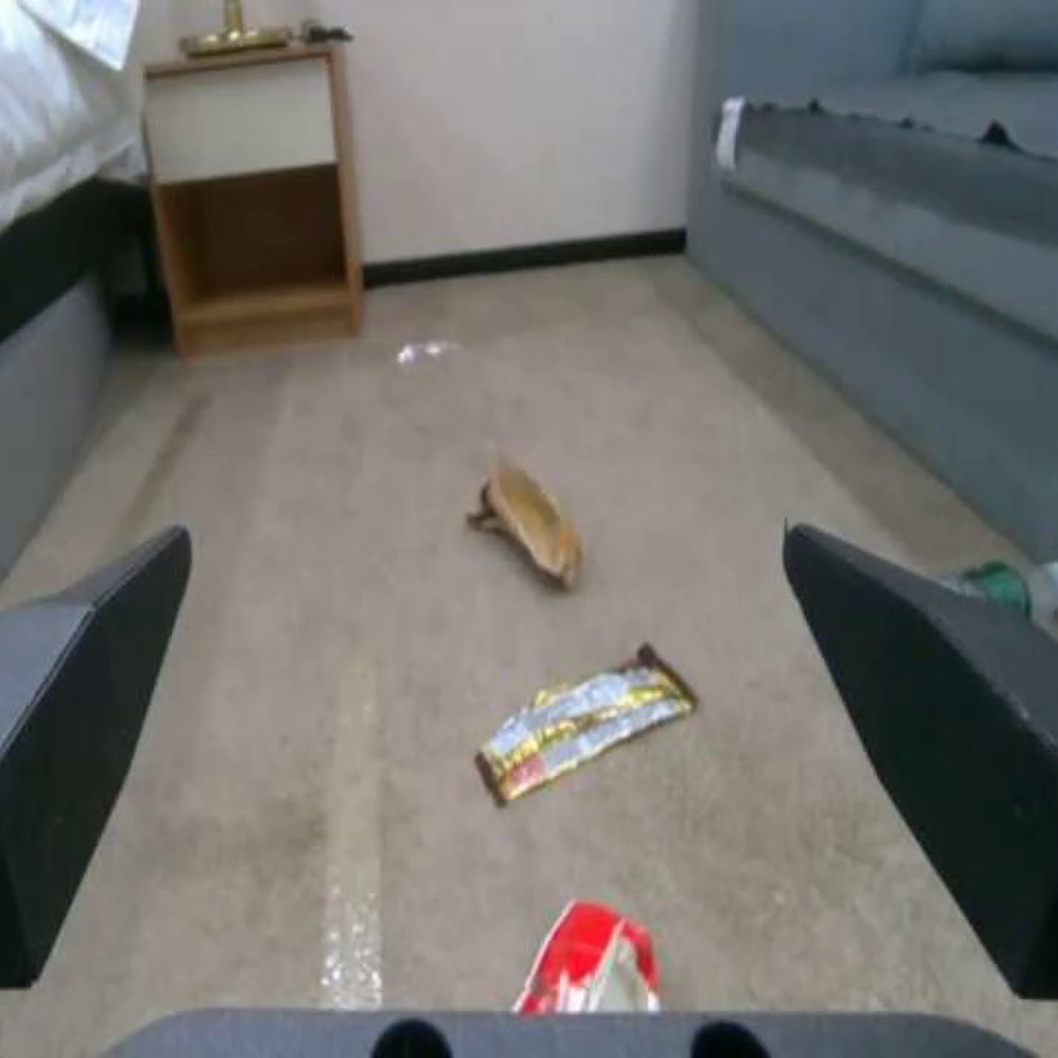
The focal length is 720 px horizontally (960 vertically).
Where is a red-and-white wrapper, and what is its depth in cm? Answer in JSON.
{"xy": [589, 961], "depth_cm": 44.9}
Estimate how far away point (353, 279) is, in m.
1.551
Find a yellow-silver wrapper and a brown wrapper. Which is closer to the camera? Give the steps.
Yellow-silver wrapper: at (585, 725), depth: about 65.6 cm
Brown wrapper: at (529, 522), depth: about 85.4 cm
Compare the depths: 65.6 < 85.4
Answer: yellow-silver wrapper
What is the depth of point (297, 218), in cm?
174.7
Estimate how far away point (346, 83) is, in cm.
164.1
